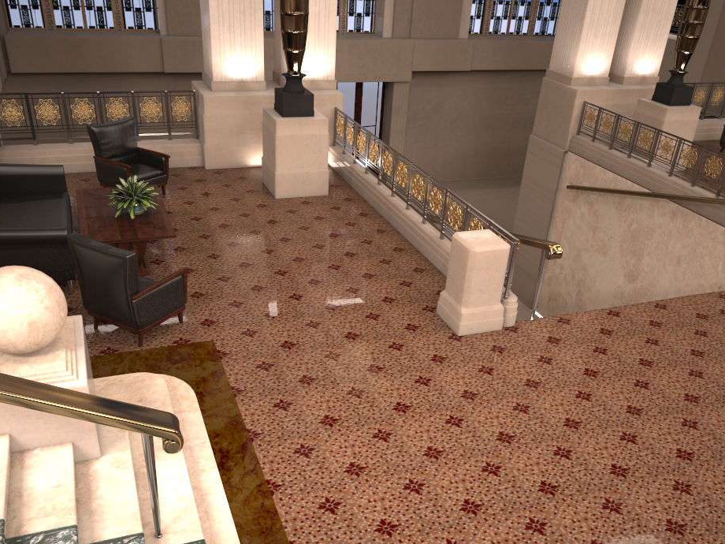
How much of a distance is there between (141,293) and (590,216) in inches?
320

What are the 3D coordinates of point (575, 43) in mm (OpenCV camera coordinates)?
(3396, -3598, 11564)

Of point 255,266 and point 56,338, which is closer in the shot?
point 56,338

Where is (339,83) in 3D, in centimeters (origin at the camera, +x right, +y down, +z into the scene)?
(-56, -452, 1756)

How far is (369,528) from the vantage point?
3949mm

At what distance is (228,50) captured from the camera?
31.5 feet

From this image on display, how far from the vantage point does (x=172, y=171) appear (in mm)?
9666

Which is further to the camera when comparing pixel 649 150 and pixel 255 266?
pixel 649 150

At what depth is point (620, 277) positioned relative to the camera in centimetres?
1083

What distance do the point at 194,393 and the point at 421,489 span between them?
1.86 meters

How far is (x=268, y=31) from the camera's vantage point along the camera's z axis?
1690 centimetres

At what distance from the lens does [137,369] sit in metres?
5.32

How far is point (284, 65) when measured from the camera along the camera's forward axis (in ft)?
33.0

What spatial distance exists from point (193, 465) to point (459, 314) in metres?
2.70

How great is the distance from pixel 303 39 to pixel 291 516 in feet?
20.1

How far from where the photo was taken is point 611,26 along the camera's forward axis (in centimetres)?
1154

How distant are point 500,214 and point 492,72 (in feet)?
13.1

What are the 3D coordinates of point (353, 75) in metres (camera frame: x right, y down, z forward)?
(-0.21, -4.57, 17.00)

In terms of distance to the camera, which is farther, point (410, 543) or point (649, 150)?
point (649, 150)

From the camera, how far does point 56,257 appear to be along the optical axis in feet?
20.1

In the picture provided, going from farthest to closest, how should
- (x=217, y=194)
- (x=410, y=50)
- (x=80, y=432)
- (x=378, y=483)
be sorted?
1. (x=410, y=50)
2. (x=217, y=194)
3. (x=378, y=483)
4. (x=80, y=432)

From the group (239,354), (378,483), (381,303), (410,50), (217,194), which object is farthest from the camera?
(410,50)

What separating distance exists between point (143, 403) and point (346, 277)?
2.81 metres
